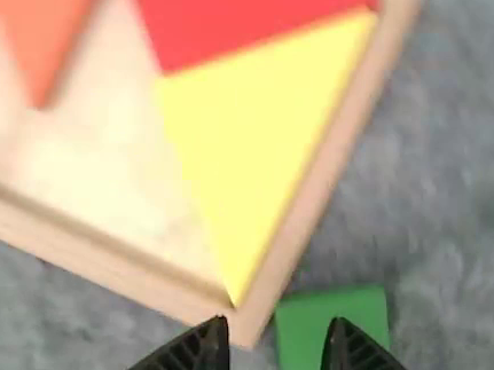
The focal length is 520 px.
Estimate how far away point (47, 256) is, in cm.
15.3
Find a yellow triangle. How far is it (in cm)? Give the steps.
Pixel: (247, 115)
Edges: (156, 86), (309, 160)
Apparent size = √((309 - 156)² + (160 - 86)²) = 170 px
Real size ≈ 4.9 cm
Depth = focal length × real size / apparent size = 520 × 4.9 / 170 = 15.0 cm
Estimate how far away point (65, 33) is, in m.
0.144
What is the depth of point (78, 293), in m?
0.164
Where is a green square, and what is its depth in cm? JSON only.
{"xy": [305, 315], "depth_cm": 16.2}
